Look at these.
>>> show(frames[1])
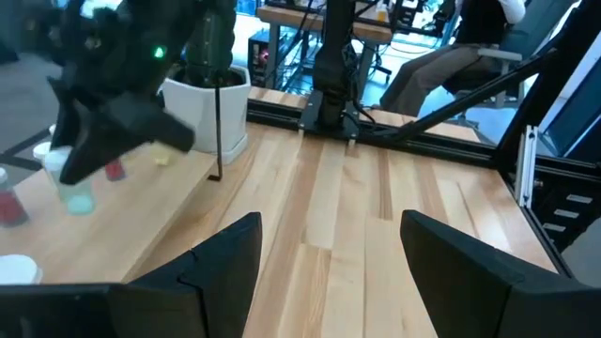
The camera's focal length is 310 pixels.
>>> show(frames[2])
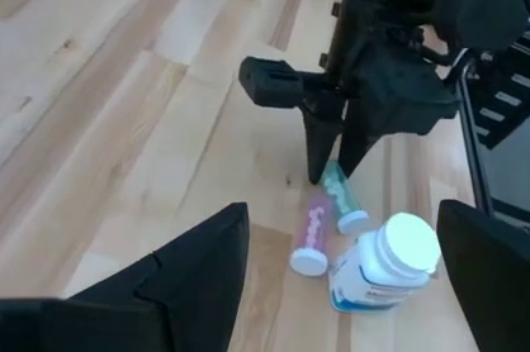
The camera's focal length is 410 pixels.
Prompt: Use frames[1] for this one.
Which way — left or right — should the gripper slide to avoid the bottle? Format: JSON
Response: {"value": "right"}

